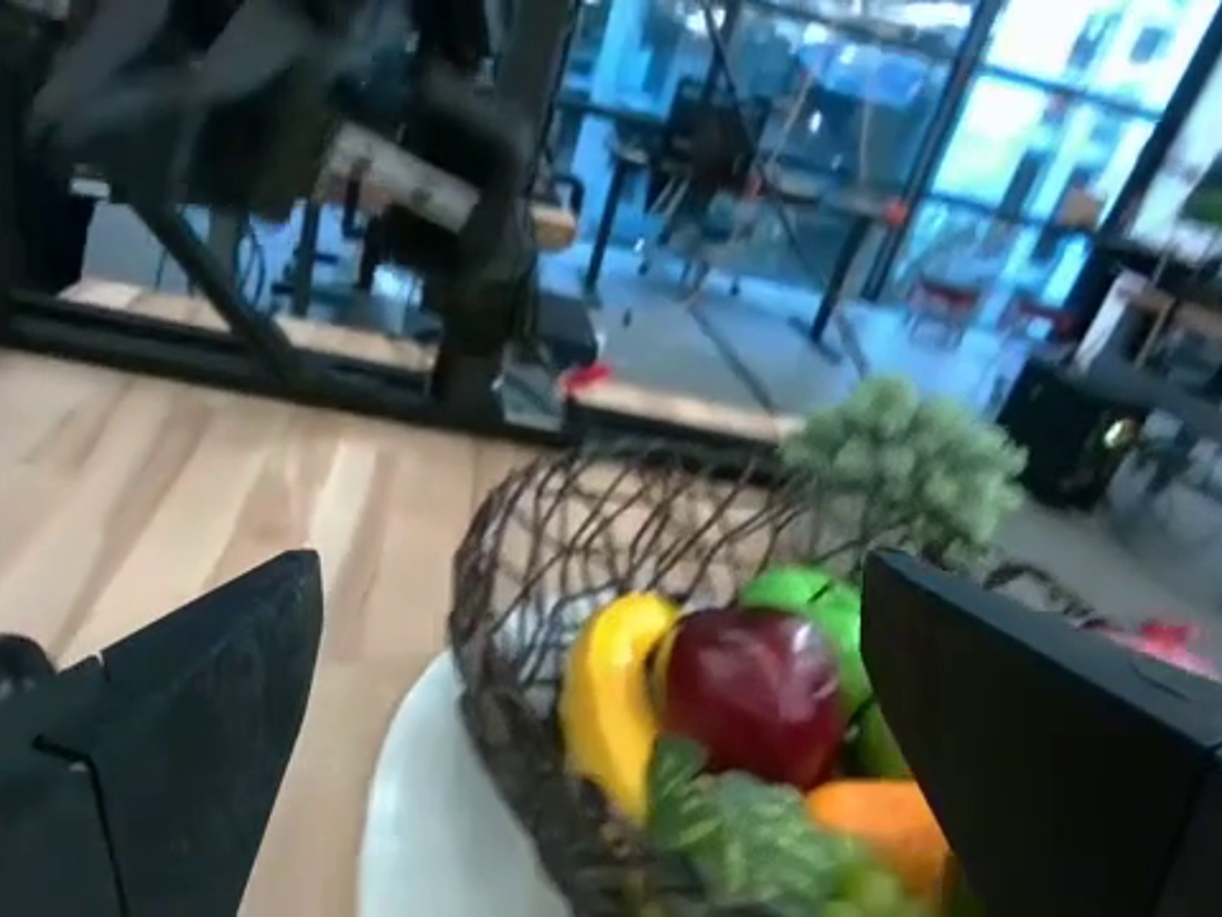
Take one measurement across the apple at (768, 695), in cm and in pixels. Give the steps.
True span ≈ 7.1 cm
Edges: (655, 673), (838, 709)
Span in the image = √((838 − 655)² + (709 − 673)²) = 187 px
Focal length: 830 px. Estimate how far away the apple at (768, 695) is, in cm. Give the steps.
Distance from the camera = focal length × true span / span in the image = 830 × 7.1 / 187 = 31.5 cm
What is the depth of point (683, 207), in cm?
423.5
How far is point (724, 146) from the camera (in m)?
4.072
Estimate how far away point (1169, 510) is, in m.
3.315
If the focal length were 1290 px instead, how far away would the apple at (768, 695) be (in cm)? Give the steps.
Distance from the camera = focal length × true span / span in the image = 1290 × 7.1 / 187 = 49.0 cm
